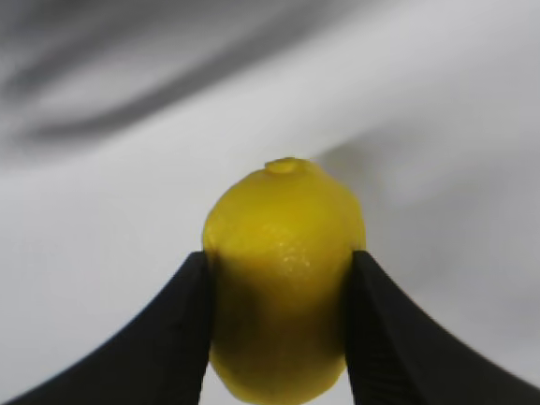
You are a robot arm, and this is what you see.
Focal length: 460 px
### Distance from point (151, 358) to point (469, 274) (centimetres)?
The distance is about 15 cm.

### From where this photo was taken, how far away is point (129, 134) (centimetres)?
18 cm.

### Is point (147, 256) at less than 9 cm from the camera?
No.

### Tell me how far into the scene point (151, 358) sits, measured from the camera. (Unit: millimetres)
The depth is 73 mm.

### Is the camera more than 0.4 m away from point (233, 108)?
No.

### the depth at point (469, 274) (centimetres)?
About 19 cm from the camera.

